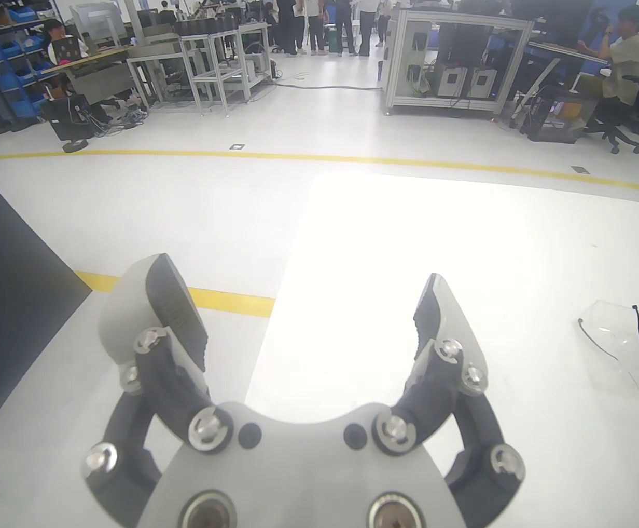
- what is distance of point column 303, row 136 to the camera
Tell me briefly.
- 2.45 meters from the camera.
- what is distance of point column 136, row 184 to the camera
Tell me briefly.
- 1.89 meters from the camera.
- what is distance of point column 161, row 154 to the camera
Tell me briefly.
- 2.25 meters from the camera.
- what is distance of point column 96, row 270 to the camera
Tell me briefly.
- 1.28 meters from the camera.
- what is distance of point column 190, row 222 to the camera
Tell me briefly.
- 1.55 meters from the camera.
